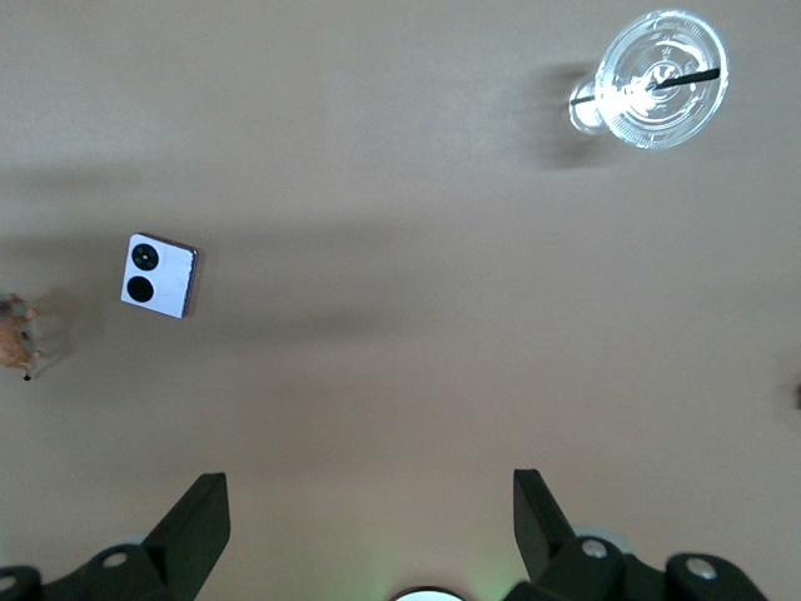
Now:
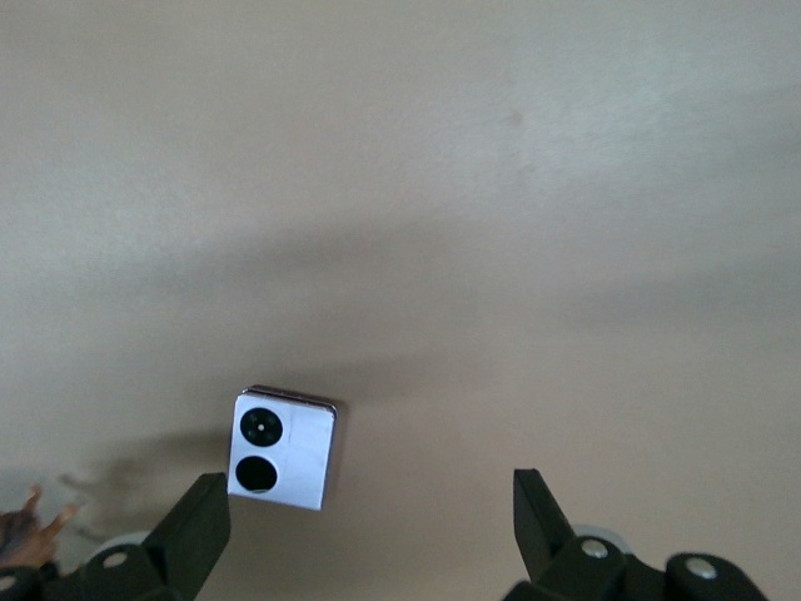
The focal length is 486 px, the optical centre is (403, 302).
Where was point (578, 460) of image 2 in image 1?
[349, 305]
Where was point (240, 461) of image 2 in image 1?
[130, 279]
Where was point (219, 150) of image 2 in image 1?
[131, 71]
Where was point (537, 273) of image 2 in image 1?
[327, 178]
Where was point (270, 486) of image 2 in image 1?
[149, 299]
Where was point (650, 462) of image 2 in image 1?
[394, 312]
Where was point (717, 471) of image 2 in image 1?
[435, 322]
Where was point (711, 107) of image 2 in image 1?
[435, 85]
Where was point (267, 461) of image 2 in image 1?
[147, 280]
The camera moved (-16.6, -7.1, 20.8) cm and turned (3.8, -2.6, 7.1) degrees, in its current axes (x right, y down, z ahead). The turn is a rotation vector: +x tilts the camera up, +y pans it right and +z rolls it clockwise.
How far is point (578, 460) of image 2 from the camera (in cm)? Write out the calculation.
Same point in image 1: (349, 305)
Lens distortion: small
Corrected for the turn = (349, 305) rotated by (-3.8, 2.6, -7.1) degrees = (374, 342)
Disparity in x = 374 − 578 = -204 px
Pixels from centre = 374 − 403 = -29 px
Depth = (focal length × move right − pixels from centre × move ahead) ÷ disparity = (486 × (-16.6) − (-29) × 20.8) ÷ (-204) = (-8067.6 − (-603.2)) ÷ (-204) = -7464.4 ÷ (-204) = 36.6 cm
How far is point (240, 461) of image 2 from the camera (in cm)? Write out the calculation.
Same point in image 1: (130, 279)
Lens distortion: small
Corrected for the turn = (130, 279) rotated by (-3.8, 2.6, -7.1) degrees = (159, 343)
Disparity in y = 343 − 461 = -118 px
Pixels from centre = 343 − 302 = 41 px
Depth = (focal length × move down − pixels from centre × move ahead) ÷ disparity = (486 × (-7.1) − 41 × 20.8) ÷ (-118) = (-3450.6 − 852.8) ÷ (-118) = -4303.4 ÷ (-118) = 36.5 cm
